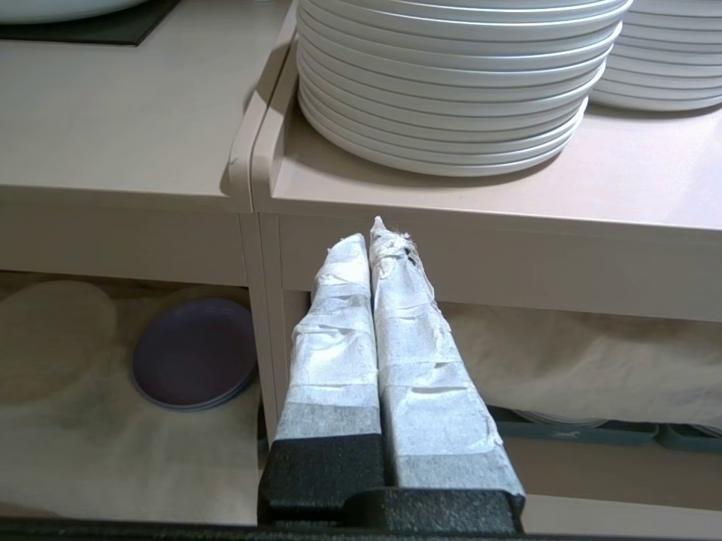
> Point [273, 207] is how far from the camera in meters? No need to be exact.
0.33
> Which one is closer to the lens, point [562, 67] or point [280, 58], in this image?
point [562, 67]
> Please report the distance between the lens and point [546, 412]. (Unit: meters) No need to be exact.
0.69
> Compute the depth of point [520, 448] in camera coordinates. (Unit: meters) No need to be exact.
0.72
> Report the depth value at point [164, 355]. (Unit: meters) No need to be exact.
0.69
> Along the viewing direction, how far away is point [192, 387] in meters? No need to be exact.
0.66
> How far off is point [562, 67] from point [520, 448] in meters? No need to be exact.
0.58
